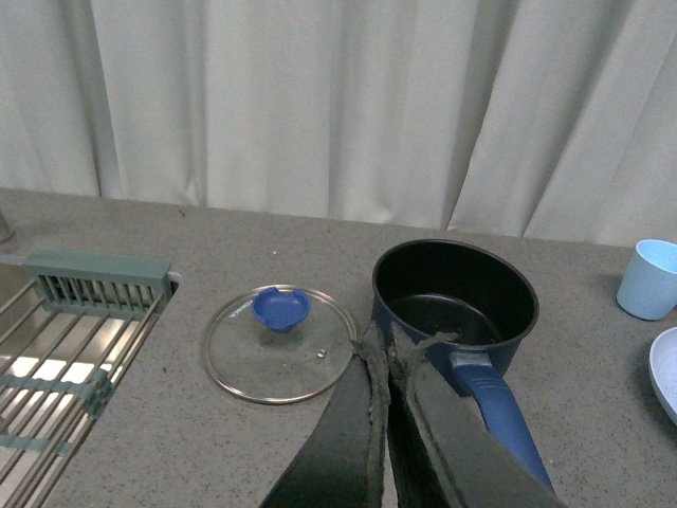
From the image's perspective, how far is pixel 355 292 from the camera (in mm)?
554

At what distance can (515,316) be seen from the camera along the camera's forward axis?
1.499ft

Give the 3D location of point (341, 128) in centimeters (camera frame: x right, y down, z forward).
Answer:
(0.5, -19.8, 63.3)

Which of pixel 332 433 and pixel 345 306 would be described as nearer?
pixel 332 433

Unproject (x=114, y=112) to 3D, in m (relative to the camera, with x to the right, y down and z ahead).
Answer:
(-0.329, -0.218, 0.619)

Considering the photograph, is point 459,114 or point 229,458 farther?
point 459,114

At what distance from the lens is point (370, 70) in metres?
0.58

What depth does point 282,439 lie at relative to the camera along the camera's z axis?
0.38 m

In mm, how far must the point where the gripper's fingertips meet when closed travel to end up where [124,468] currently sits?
352

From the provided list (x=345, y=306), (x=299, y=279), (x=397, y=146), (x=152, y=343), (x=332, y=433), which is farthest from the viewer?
(x=397, y=146)

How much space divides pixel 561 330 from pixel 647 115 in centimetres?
32.8

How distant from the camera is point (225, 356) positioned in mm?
454

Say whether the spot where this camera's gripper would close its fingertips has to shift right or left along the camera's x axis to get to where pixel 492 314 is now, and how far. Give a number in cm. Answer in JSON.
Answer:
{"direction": "right", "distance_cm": 17.4}

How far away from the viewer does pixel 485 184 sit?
639 millimetres

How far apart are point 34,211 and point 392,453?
0.79m

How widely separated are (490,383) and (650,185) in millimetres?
509

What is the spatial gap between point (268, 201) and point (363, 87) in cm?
23.7

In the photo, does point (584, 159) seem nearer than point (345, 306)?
No

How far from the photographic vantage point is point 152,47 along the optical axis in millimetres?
569

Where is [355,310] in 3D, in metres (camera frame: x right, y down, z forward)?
(0.023, 0.062, 0.527)

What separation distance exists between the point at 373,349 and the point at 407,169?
22.92 inches

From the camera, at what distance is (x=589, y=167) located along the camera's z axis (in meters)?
0.61

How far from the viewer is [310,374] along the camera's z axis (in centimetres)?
44.0

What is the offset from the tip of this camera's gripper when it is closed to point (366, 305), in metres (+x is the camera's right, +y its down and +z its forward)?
(0.026, 0.038, 0.434)

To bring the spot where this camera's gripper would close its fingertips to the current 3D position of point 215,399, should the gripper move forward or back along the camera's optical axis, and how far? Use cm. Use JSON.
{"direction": "forward", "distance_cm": 30.8}

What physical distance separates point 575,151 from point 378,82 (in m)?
0.30

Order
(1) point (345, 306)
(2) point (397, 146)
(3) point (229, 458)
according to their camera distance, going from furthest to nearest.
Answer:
1. (2) point (397, 146)
2. (1) point (345, 306)
3. (3) point (229, 458)
